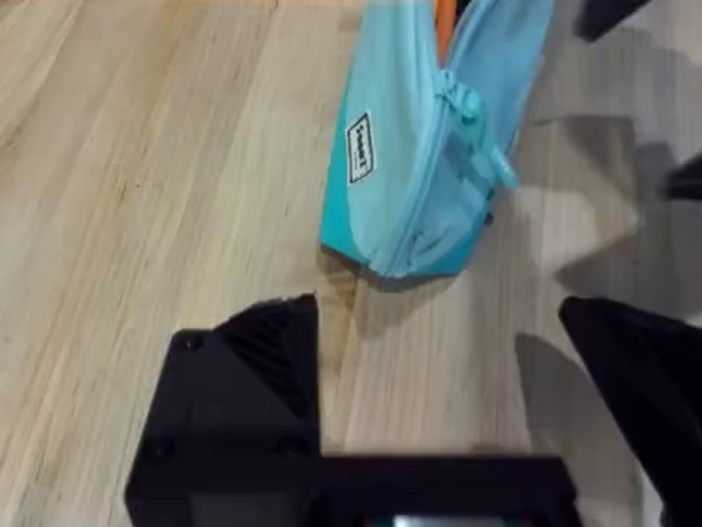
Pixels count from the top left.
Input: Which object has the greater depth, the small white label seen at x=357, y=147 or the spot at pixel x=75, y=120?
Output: spot at pixel x=75, y=120
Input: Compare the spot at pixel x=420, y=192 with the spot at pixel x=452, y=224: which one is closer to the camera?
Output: spot at pixel x=420, y=192
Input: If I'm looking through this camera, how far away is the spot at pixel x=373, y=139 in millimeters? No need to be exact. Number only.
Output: 214
